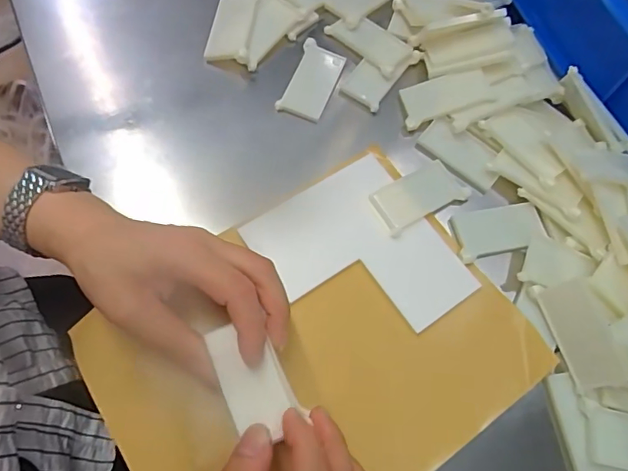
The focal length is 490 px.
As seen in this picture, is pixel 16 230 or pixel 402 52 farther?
pixel 402 52

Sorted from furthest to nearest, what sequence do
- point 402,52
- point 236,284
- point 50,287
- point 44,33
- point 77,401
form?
1. point 44,33
2. point 50,287
3. point 402,52
4. point 77,401
5. point 236,284

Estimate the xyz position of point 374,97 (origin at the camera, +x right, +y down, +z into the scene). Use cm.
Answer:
(5.1, -11.6, 40.8)

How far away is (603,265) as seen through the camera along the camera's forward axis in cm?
35.1

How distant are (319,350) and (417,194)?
141 millimetres

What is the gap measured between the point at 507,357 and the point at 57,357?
0.342 metres

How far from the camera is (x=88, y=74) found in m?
0.646

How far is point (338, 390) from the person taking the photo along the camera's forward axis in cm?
32.2

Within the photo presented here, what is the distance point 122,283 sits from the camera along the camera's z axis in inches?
10.59

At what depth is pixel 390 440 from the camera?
31.0cm

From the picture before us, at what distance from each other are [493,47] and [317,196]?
198mm

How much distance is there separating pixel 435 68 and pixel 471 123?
5.8 centimetres

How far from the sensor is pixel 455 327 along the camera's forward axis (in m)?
0.338

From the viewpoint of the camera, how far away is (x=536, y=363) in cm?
32.8

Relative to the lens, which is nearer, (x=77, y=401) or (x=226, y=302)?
(x=226, y=302)

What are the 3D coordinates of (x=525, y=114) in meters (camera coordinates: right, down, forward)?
(0.176, -0.101, 0.404)

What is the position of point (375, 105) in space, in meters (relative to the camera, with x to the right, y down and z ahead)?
(0.051, -0.109, 0.407)

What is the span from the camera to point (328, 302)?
0.340 meters

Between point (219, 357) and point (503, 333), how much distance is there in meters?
0.193

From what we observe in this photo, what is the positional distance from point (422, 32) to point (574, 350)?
28.5cm

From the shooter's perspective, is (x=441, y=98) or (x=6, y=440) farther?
(x=441, y=98)

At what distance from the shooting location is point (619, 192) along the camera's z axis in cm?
35.6

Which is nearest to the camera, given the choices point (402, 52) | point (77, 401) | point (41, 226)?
point (41, 226)
